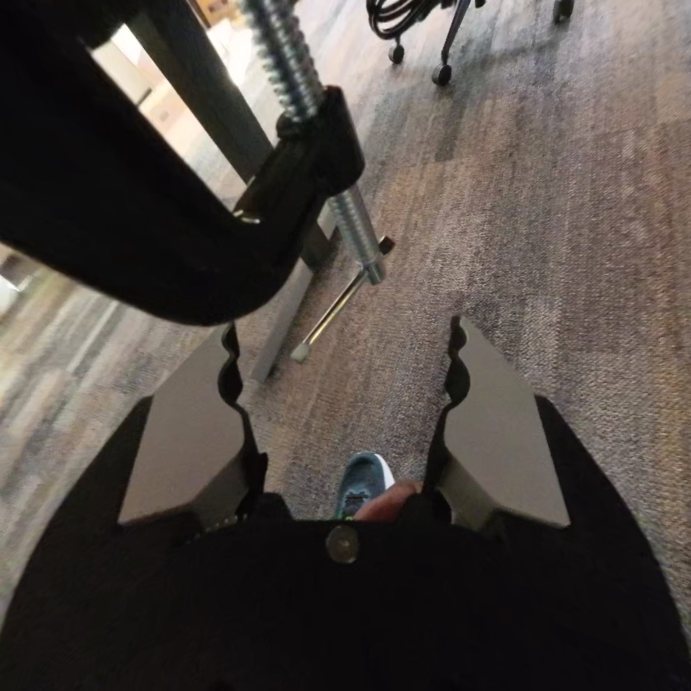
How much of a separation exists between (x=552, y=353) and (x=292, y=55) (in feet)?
2.225

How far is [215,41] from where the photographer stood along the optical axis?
2.067 m

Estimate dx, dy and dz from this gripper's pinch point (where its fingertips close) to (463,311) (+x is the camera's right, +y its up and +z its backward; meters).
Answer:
(0.286, 0.067, -0.545)

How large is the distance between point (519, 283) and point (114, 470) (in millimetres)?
779

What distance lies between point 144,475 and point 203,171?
2.081 meters

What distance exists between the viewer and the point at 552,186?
0.747m

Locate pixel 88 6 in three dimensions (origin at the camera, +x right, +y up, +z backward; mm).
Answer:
(-313, 413, -353)

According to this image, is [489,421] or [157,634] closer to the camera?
[157,634]

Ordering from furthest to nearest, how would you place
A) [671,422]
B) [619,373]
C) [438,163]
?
[438,163], [619,373], [671,422]

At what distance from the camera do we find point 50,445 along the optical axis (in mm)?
1110

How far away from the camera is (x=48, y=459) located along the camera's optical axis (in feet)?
3.542

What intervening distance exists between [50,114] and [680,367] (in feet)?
2.529

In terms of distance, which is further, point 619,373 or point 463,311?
point 463,311

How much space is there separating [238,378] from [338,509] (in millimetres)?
534

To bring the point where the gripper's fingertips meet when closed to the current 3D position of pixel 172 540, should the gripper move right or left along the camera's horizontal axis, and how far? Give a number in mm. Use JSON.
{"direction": "left", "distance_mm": 31}

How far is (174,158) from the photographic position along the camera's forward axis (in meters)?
0.047

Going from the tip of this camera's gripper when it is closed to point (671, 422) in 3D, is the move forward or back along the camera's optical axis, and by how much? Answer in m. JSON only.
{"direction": "forward", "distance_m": 0.322}

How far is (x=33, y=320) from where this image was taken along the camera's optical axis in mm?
1722

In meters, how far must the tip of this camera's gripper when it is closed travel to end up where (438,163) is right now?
1.029

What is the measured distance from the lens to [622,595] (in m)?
0.049

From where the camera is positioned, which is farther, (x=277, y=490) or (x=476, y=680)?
(x=277, y=490)

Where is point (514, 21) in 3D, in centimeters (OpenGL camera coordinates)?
(65.0, 124.3, -111.3)

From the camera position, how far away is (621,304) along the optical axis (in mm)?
574

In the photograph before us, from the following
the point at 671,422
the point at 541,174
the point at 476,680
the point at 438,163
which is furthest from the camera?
the point at 438,163

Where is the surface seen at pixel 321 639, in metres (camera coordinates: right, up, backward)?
(-0.003, -0.041, -0.041)

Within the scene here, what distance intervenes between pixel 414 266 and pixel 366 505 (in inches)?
24.34

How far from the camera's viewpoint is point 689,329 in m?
0.516
